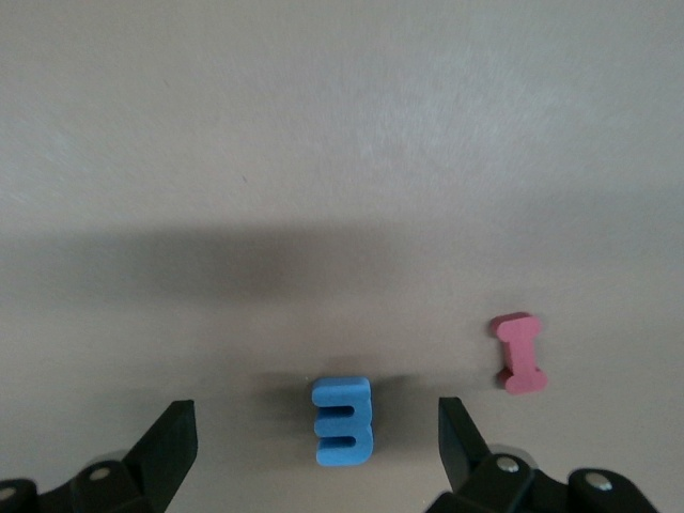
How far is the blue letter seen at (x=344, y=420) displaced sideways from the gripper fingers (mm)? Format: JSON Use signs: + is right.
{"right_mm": 11}
